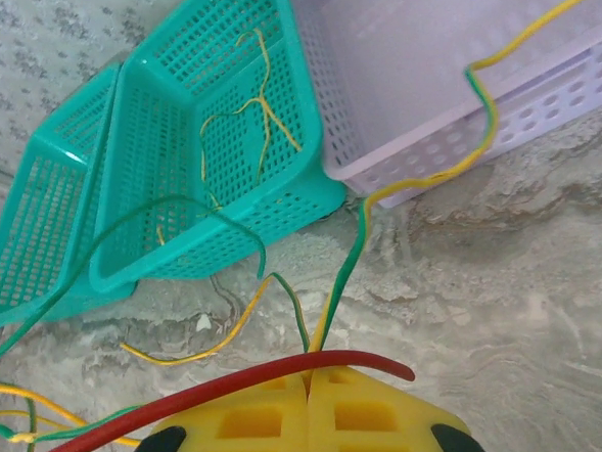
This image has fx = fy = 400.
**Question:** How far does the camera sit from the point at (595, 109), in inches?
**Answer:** Roughly 10.3 in.

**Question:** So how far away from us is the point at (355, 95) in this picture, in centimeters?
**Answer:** Roughly 39.9 cm.

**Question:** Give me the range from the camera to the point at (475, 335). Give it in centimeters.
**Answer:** Roughly 25.6 cm.

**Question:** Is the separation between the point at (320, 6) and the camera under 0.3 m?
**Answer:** No.

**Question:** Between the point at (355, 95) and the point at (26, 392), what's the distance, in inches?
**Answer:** Roughly 22.9 in.

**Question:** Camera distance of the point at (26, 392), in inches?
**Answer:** Roughly 21.5 in.

